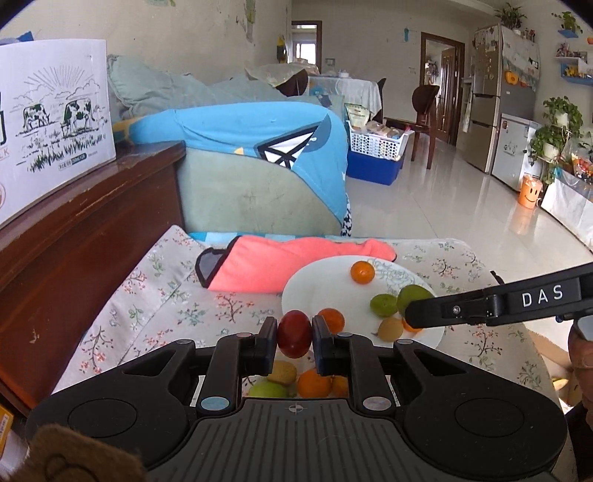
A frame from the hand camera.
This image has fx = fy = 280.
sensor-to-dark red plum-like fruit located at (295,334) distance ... 130 millimeters
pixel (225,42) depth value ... 1270 millimeters
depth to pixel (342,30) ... 3379 millimeters
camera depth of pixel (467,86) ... 2693 millimeters
